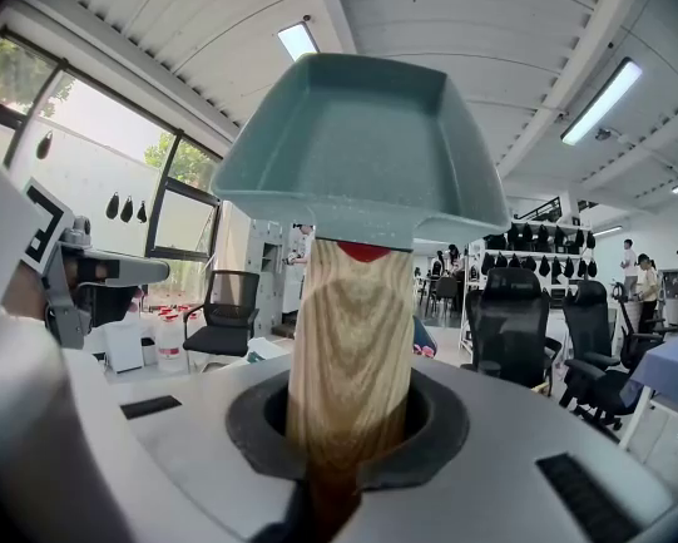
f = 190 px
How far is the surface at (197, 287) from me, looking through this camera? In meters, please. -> 2.676
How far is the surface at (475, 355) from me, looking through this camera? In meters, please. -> 0.932
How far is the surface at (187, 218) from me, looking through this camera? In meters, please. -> 2.401
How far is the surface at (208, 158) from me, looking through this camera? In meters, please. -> 2.498
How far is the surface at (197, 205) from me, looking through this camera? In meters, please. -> 2.507
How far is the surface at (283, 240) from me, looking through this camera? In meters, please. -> 3.304
